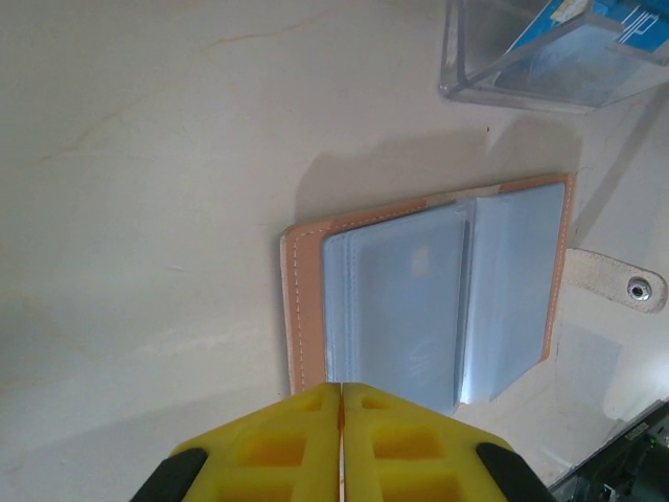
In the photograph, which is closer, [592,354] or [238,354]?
[238,354]

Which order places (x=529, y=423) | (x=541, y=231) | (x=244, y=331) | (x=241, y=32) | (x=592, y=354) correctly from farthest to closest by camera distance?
(x=592, y=354) > (x=529, y=423) > (x=541, y=231) > (x=244, y=331) > (x=241, y=32)

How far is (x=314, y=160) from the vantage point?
123mm

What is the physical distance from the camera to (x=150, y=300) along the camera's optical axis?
0.347ft

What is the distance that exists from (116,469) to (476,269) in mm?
140

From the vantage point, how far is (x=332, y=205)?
13.1cm

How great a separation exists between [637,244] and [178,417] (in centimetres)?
30.6

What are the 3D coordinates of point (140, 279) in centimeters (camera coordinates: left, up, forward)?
(4.9, -0.7, 10.3)

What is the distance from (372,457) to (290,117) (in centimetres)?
8.9

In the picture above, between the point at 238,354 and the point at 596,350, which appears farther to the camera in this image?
the point at 596,350

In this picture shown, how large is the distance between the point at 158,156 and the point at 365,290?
0.073m

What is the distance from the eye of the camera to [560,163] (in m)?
0.201

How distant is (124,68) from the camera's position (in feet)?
0.296

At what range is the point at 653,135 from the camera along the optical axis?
0.253 m

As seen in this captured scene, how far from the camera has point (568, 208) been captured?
0.682 feet

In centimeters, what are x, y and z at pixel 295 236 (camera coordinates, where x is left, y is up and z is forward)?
(1.2, 0.4, 12.3)

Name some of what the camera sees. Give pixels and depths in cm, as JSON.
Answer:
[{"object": "card holder", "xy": [439, 293], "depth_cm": 15.5}]

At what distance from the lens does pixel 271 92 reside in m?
0.110
